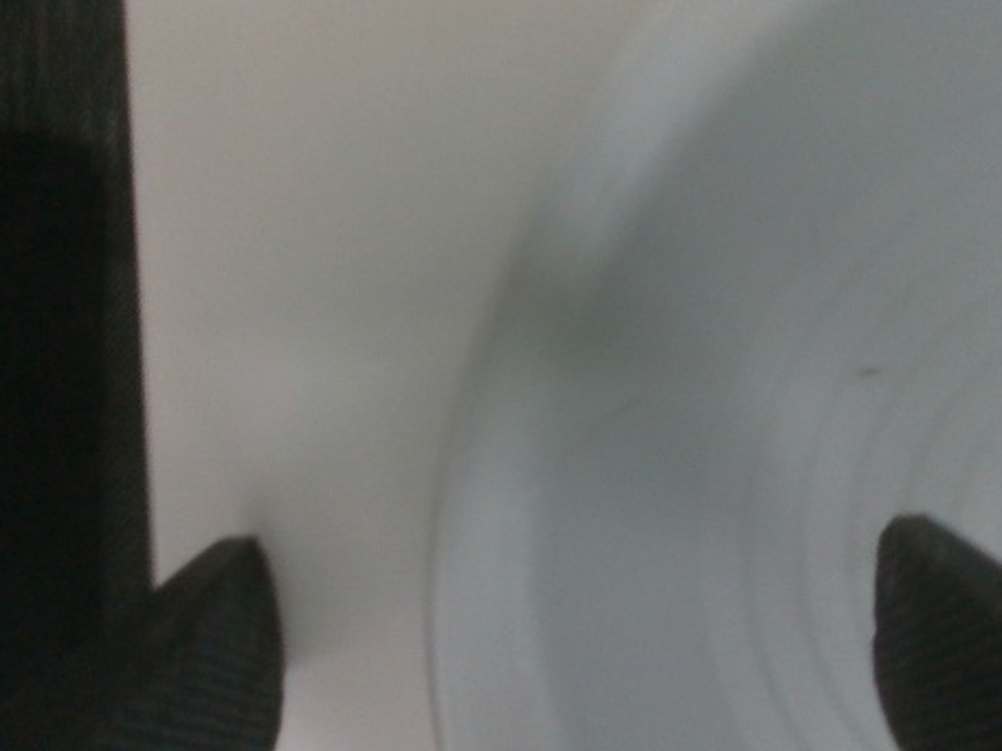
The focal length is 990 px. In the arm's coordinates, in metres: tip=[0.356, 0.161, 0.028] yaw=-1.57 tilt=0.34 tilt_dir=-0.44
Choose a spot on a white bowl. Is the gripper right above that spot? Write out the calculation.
White bowl: at (877, 308)
Where the gripper would land: (569, 566)
Gap right in the picture ≈ 0.044 m
Gap up in the picture ≈ 0.033 m
Picture right, in the arm's axes = (cos(yaw), sin(yaw)) = (cos(-1.57), sin(-1.57)) = (0.001, -1.000)
Picture up, in the arm's axes = (-sin(yaw), cos(yaw)) = (1.000, 0.001)
Move = gap right * picture right + gap up * picture up = 0.044 * (0.001, -1.000) + 0.033 * (1.000, 0.001) = (0.033, -0.044) m
New position = tip + move = (0.356, 0.161) + (0.033, -0.044) = (0.389, 0.117) m
Distance to move = sqrt(0.033^2 + (-0.044)^2) = 0.055 m
Lined up (within 0.02 m)? 0.055 >= 0.02, so no
